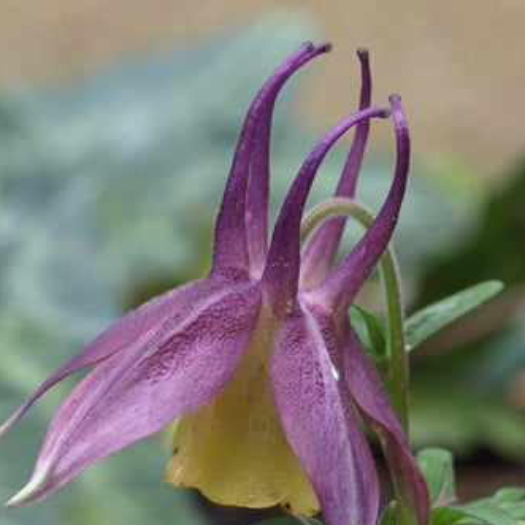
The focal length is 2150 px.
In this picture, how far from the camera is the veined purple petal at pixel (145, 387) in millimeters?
roughly 177 mm
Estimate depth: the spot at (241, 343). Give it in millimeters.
roughly 181 mm
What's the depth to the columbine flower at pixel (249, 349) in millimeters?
roughly 182 mm
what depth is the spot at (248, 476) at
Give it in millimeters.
roughly 184 mm
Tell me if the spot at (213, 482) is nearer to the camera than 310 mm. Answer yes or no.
yes
